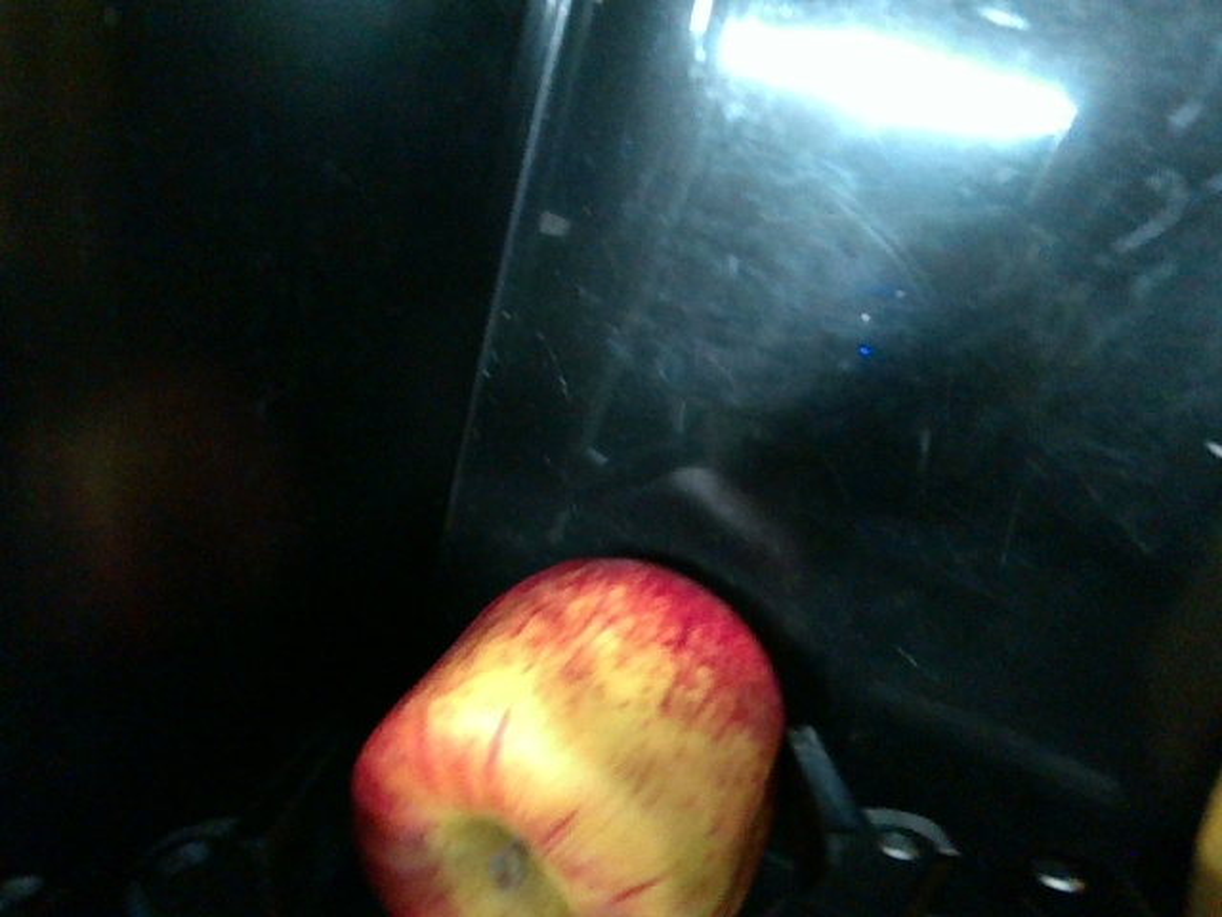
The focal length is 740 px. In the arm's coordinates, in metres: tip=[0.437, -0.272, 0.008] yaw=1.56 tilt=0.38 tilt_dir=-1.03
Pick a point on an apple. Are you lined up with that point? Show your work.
Apple: at (575, 768)
Going straight down, the gripper lands at: (595, 707)
Offset right in the image ≈ 0.020 m, ignoring height (the point only appears left of the landing spot because of the viewpoint)
Offset up in the image ≈ 0.031 m, ignoring height (the point only appears below the landing spot because of the viewpoint)
Image right, in the arm's axes = (cos(yaw), sin(yaw)) = (cos(1.56), sin(1.56)) = (0.011, 1.000)
Image up, in the arm's axes = (-sin(yaw), cos(yaw)) = (-1.000, 0.011)
Move = offset right * image right + offset up * image up = 0.020 * (0.011, 1.000) + 0.031 * (-1.000, 0.011) = (-0.031, 0.020) m
Goal = tip + move = (0.437, -0.272) + (-0.031, 0.020) = (0.406, -0.252) m
Distance to move = sqrt((-0.031)^2 + 0.020^2) = 0.037 m
Lined up (within 0.02 m)? 0.037 >= 0.02, so no
